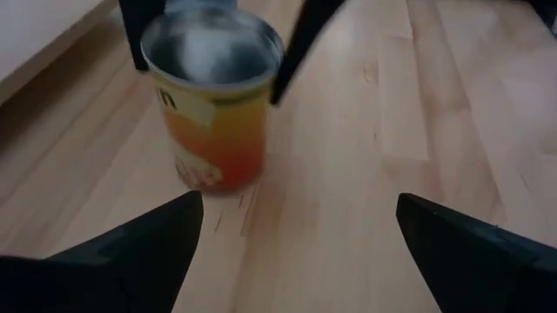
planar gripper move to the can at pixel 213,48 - 4.2 centimeters left / 5.9 centimeters up.
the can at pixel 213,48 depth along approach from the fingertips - 4.9 centimeters.
